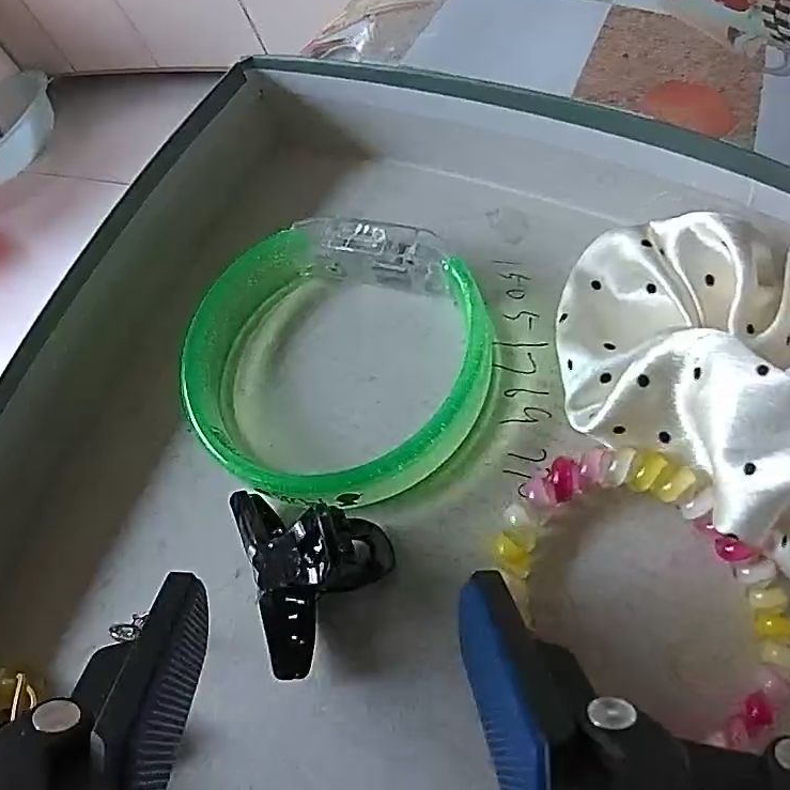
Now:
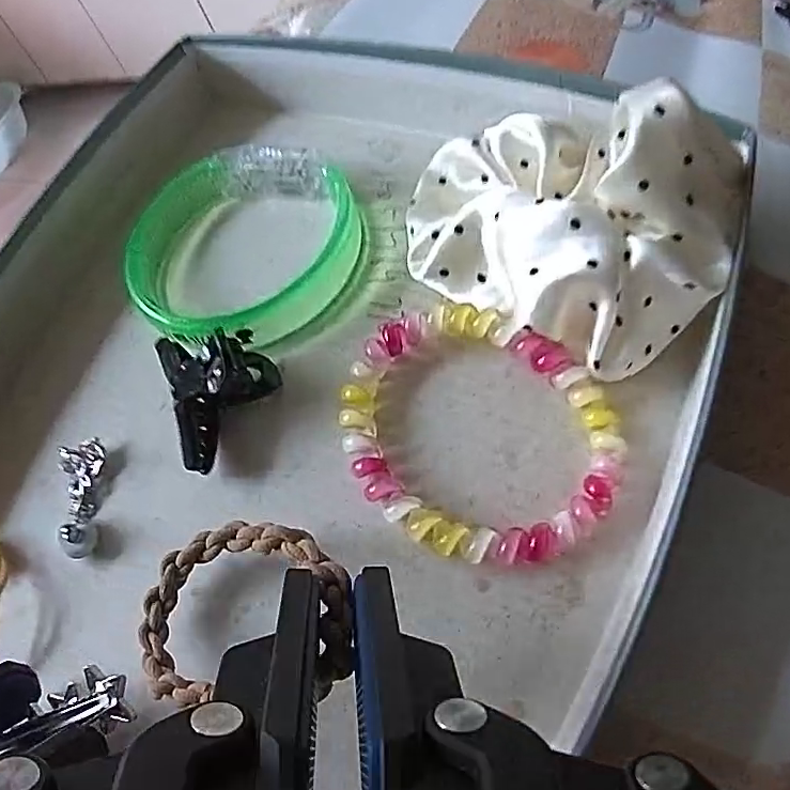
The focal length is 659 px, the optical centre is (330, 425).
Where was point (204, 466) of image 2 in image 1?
[299, 673]
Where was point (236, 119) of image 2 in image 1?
[313, 164]
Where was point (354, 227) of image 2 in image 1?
[485, 352]
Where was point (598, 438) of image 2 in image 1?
[771, 651]
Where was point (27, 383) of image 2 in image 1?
[61, 510]
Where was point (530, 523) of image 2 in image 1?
hidden
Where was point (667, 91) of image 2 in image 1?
out of view
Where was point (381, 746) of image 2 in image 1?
on the gripper
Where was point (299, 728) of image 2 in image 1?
on the gripper
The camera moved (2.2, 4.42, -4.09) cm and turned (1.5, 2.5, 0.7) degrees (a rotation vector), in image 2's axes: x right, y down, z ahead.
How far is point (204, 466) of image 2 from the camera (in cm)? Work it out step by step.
In image 1: (299, 673)
Lens distortion: too large to triangulate
Estimated depth: about 17.0 cm
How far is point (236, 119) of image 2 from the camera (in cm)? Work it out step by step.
In image 1: (313, 164)
Lens distortion: too large to triangulate
Estimated depth: about 23.9 cm
